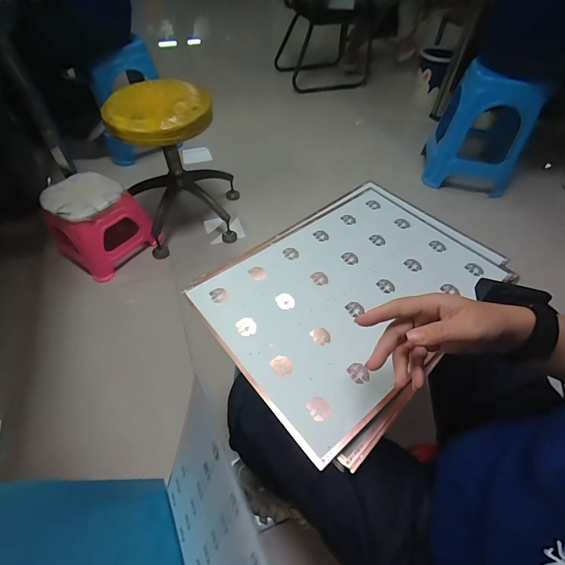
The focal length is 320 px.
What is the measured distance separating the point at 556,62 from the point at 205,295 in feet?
4.530

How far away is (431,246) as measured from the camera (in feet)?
1.793

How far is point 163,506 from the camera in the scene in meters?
0.667

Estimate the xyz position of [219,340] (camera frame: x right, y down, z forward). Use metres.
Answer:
(-0.083, 0.077, 0.429)

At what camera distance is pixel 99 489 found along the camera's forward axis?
56.6cm

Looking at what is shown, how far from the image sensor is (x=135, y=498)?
2.035 feet

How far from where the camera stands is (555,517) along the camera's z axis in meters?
0.219

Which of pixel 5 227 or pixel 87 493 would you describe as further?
pixel 5 227

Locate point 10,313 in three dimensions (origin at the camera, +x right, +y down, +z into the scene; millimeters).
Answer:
(-918, 103, 1094)

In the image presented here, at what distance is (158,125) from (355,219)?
0.630m

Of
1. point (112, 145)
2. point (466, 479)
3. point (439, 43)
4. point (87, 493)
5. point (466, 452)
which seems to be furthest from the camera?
point (439, 43)

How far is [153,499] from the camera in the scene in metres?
0.655

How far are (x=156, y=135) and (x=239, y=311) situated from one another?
0.679 metres

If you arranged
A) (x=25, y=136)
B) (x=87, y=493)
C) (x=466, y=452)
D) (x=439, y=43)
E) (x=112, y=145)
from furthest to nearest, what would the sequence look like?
(x=439, y=43) → (x=112, y=145) → (x=25, y=136) → (x=87, y=493) → (x=466, y=452)

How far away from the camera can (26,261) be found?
45.24 inches

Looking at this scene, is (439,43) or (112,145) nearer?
(112,145)

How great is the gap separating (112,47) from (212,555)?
171.4 centimetres

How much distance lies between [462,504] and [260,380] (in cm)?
25.2

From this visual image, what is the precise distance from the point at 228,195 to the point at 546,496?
1.324 m

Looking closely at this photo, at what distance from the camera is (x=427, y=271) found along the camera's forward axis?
51.2cm

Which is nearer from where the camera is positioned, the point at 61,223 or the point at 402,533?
the point at 402,533

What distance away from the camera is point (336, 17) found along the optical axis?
1869 millimetres

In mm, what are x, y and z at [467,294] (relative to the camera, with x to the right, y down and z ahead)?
(279, 19, 489)
